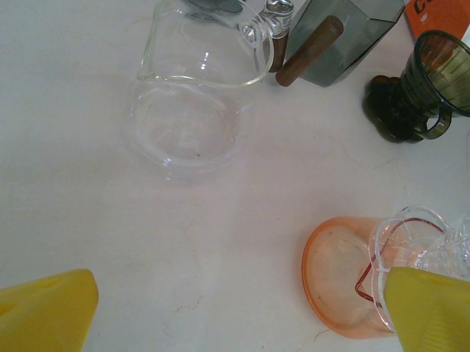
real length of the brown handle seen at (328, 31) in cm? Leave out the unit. 8
